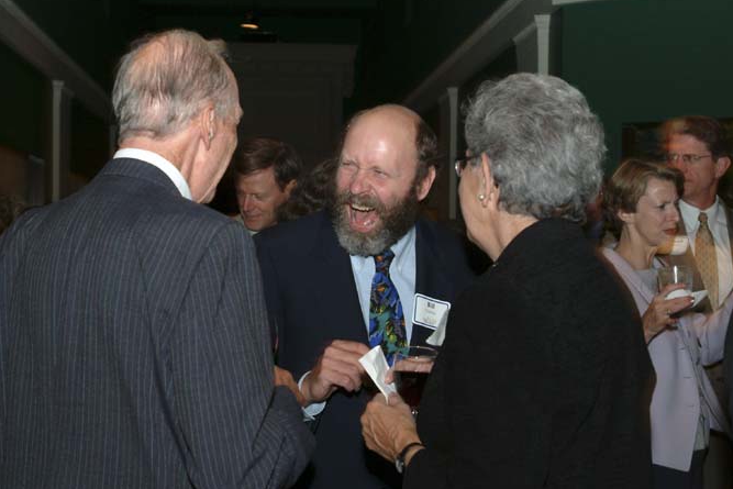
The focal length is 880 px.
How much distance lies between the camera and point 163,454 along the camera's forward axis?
4.84 feet

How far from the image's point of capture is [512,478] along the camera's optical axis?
1.41 meters

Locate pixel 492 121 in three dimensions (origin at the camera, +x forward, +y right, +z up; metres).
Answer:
(1.65, 0.24, 0.23)

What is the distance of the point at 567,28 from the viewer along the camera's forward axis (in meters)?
6.51

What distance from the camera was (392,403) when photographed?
6.34ft

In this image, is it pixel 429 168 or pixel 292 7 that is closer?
pixel 429 168

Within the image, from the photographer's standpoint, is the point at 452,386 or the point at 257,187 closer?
the point at 452,386

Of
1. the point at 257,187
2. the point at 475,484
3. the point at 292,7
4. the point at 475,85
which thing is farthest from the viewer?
the point at 292,7

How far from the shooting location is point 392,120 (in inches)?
106

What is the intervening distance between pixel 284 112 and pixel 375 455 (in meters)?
12.2

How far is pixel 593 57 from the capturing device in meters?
6.39

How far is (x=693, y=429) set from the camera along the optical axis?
11.0 ft

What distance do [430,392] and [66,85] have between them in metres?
10.5

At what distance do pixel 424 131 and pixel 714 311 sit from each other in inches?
84.8

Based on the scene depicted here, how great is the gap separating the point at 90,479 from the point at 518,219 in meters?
0.89

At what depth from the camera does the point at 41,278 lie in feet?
4.95

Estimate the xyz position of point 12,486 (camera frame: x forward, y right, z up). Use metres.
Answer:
(1.55, -0.63, -0.43)

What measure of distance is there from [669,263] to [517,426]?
112 inches

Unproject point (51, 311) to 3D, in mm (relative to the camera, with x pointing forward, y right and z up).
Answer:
(1496, -539, -115)

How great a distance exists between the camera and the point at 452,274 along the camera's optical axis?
265 cm

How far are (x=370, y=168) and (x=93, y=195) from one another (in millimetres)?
1229

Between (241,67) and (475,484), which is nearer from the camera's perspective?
(475,484)

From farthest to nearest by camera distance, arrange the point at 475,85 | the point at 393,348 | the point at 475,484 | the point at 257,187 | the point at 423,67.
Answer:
1. the point at 423,67
2. the point at 475,85
3. the point at 257,187
4. the point at 393,348
5. the point at 475,484
